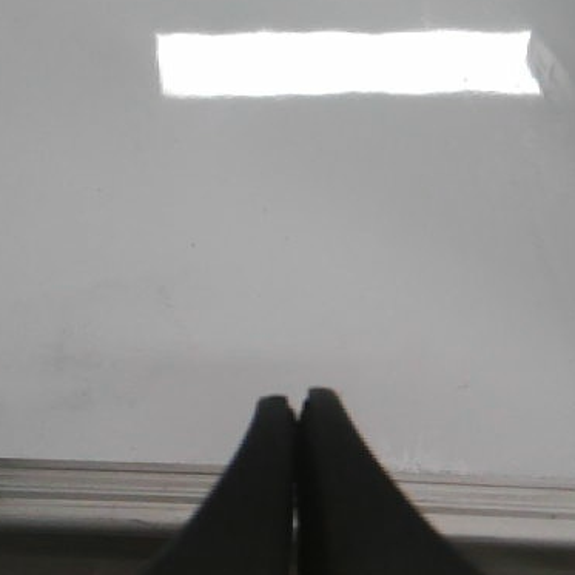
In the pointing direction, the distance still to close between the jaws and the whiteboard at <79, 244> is fourteen centimetres.
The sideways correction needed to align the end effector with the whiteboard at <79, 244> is seven centimetres left.
